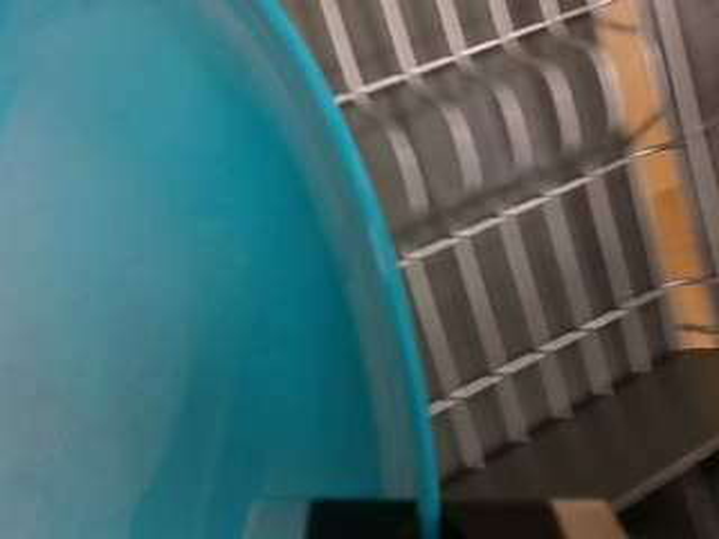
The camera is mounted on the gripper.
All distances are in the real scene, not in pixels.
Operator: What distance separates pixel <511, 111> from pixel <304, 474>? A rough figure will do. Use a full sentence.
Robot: The straight-line distance between pixel <511, 111> and pixel <304, 474> is 26 cm.
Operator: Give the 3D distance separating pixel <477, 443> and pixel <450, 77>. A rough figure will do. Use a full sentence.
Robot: The distance of pixel <477, 443> from pixel <450, 77> is about 20 cm.
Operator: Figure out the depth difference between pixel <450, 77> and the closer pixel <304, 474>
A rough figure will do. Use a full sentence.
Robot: With pixel <304, 474> set to zero depth, pixel <450, 77> sits at 21 cm.
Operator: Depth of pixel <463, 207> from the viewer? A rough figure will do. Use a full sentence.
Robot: Along the camera's viewing axis, pixel <463, 207> is 37 cm out.
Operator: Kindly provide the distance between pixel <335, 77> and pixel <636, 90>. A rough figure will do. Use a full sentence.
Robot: A string stretched from pixel <335, 77> to pixel <636, 90> would measure 17 cm.
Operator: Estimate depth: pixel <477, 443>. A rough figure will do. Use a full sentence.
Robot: The camera is separated from pixel <477, 443> by 39 cm.
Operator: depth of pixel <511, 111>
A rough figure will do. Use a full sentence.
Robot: Relative to the camera, pixel <511, 111> sits at a depth of 36 cm.
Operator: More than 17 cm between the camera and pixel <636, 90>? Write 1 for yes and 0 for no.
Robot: 1
